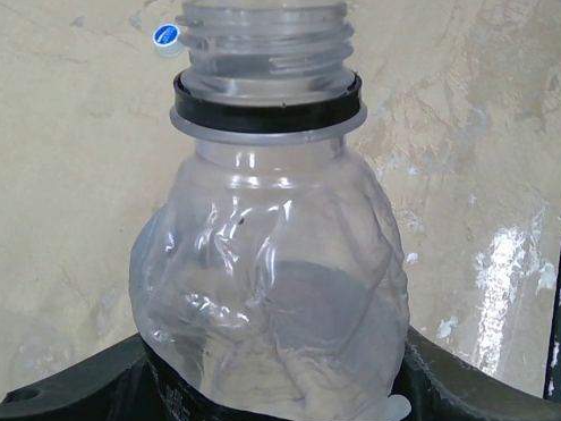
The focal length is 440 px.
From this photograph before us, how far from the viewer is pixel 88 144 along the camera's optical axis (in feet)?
1.476

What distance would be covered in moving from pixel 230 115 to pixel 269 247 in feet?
0.067

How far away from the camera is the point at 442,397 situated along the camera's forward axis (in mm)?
72

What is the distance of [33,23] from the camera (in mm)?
538

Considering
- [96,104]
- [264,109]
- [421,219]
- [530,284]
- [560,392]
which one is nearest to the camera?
[264,109]

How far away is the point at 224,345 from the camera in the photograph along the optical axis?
71 mm

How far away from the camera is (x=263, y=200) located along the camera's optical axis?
6.9 centimetres

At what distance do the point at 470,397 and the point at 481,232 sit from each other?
0.294 metres

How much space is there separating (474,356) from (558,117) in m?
0.216

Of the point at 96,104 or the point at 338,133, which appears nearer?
the point at 338,133

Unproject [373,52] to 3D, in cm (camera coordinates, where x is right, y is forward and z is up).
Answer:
(8.9, 42.6, 15.0)

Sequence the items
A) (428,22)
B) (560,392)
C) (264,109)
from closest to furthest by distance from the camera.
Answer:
1. (264,109)
2. (560,392)
3. (428,22)

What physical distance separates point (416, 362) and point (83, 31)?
1.785 feet

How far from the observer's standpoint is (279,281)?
0.225 ft

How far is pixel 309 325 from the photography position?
0.070 m

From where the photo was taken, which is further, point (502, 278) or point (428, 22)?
point (428, 22)

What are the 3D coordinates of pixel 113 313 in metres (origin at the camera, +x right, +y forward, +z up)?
(-0.138, 0.372, -0.086)

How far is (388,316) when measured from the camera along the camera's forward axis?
7.9cm

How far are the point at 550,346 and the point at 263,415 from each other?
299mm

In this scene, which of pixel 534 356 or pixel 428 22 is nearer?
pixel 534 356

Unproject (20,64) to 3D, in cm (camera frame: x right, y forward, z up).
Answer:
(-28.5, 51.5, 16.0)

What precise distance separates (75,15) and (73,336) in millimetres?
367

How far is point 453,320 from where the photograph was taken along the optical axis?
1.030ft
